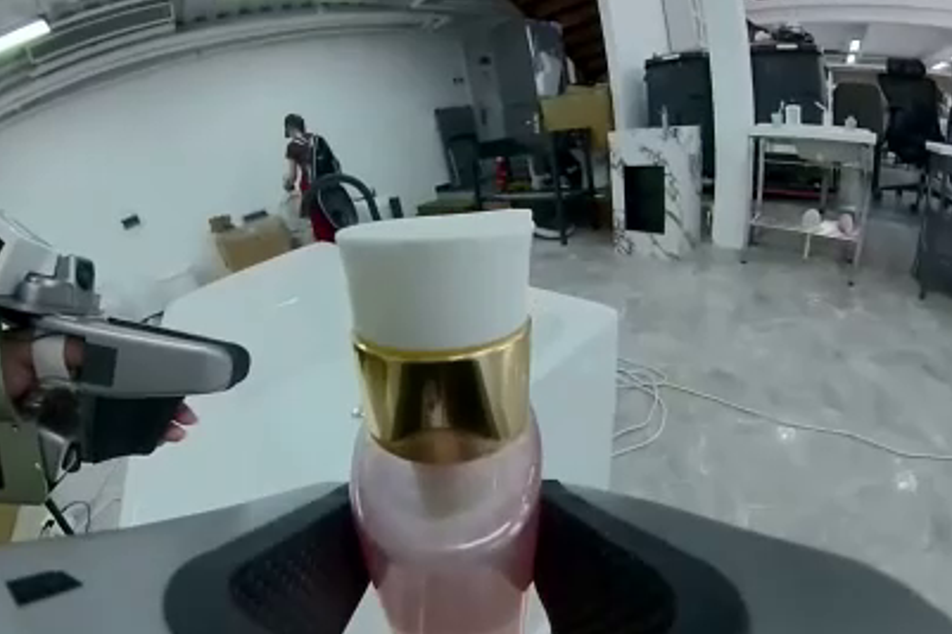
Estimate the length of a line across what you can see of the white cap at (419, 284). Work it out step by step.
Real size: about 3.2 cm
Edge pixels: (347, 291), (529, 275)
Size in the image = sqrt((529 - 347)^2 + (291 - 275)^2) = 183 px
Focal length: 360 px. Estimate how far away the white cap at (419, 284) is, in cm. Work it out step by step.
Depth = focal length * real size / size in the image = 360 * 3.2 / 183 = 6.3 cm
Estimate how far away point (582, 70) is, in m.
4.01
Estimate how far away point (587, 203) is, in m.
2.86
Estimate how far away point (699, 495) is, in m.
0.73
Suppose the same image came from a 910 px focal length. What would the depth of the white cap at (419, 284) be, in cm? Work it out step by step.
Depth = focal length * real size / size in the image = 910 * 3.2 / 183 = 15.9 cm
